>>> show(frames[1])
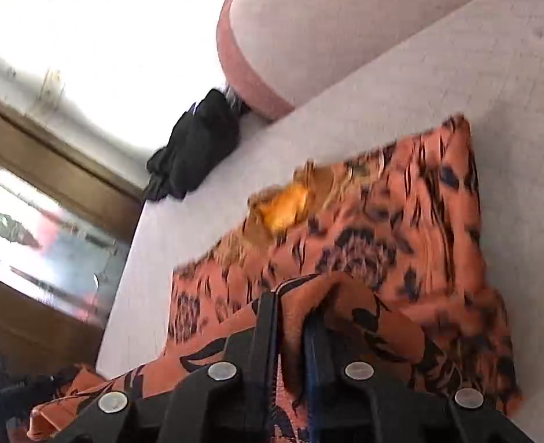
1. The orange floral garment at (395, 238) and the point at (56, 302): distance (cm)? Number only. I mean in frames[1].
118.7
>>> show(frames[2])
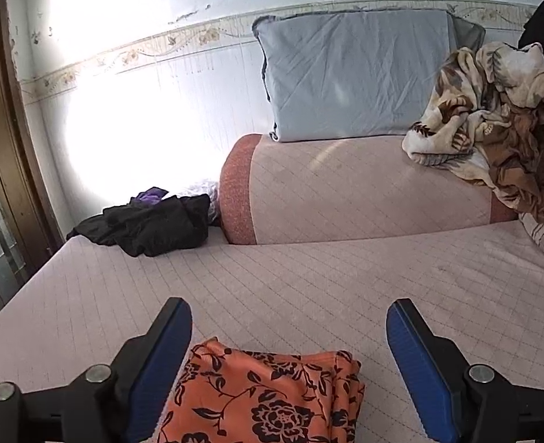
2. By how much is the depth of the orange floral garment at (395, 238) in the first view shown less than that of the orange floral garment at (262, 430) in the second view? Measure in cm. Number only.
9.2
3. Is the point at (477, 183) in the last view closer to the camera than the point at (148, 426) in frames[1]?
no
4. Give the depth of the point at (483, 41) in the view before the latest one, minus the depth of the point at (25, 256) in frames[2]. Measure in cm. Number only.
-81.9
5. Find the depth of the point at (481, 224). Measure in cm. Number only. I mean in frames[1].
24.0
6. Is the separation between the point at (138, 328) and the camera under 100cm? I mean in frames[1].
yes
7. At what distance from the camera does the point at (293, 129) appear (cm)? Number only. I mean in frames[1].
55.8
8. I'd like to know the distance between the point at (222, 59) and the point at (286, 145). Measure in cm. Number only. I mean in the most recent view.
36.7
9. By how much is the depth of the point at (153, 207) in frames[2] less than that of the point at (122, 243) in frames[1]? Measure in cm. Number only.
39.2
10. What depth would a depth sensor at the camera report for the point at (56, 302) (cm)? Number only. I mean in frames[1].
105.5
